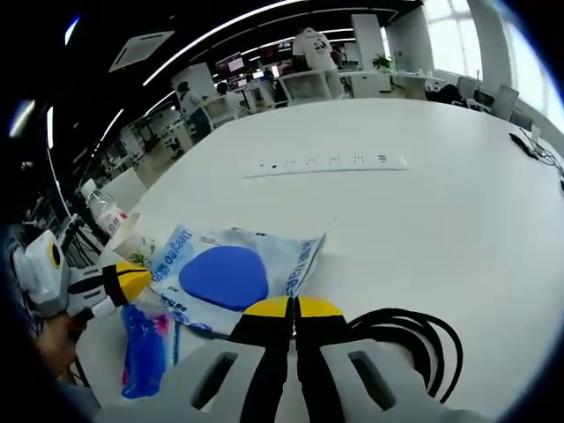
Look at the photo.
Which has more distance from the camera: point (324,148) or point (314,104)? point (314,104)
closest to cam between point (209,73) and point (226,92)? point (226,92)
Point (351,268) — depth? approx. 169 mm
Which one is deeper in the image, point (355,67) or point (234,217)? point (355,67)
